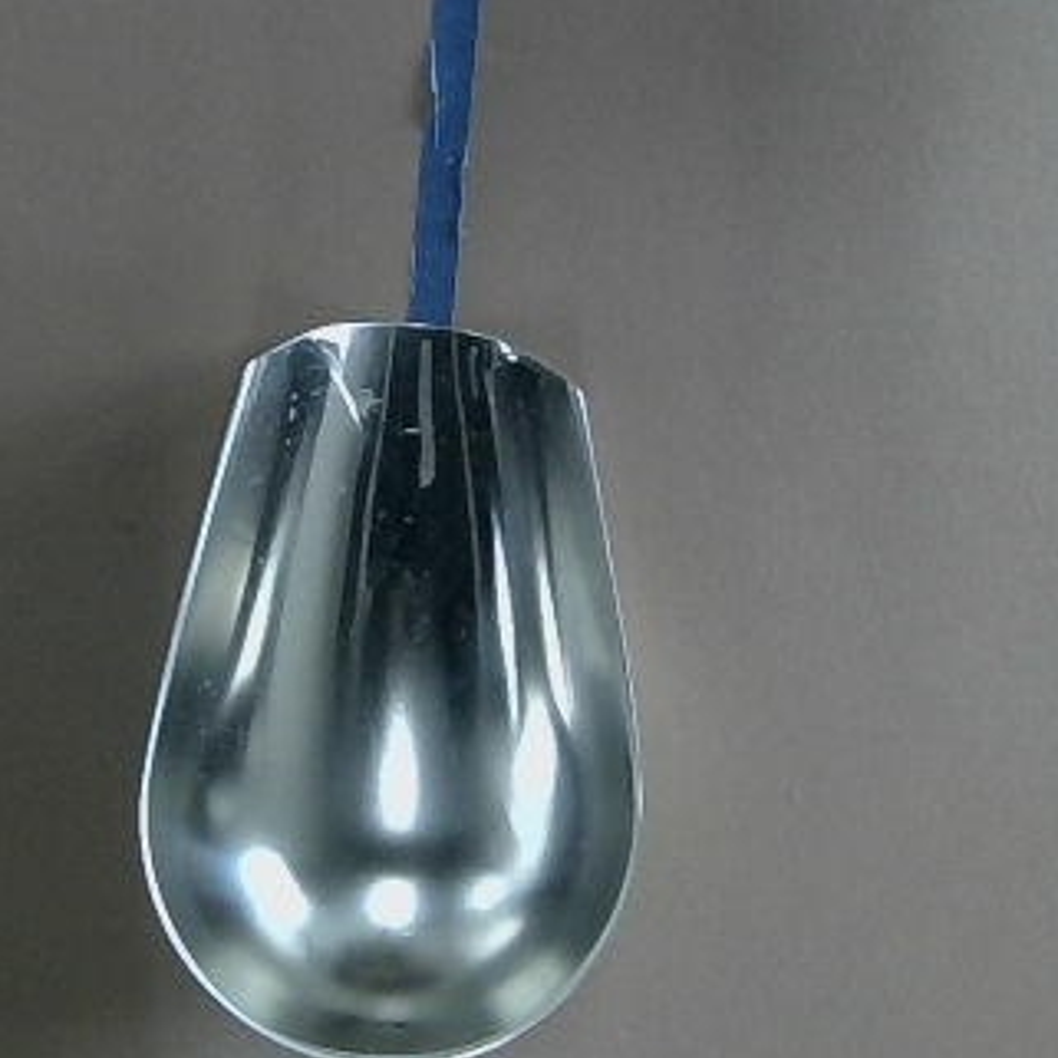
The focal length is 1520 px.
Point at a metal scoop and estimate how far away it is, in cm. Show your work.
Location: (390, 763)
Endpoints: (145, 768), (627, 864)
Span in pixels = √((627 - 145)² + (864 - 768)²) = 491 px
Actual span ≈ 9.9 cm
Depth = focal length · actual span / span in pixels = 1520 · 9.9 / 491 = 30.6 cm
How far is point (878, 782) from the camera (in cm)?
33.8
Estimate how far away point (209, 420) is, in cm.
33.3
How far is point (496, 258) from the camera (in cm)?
33.2
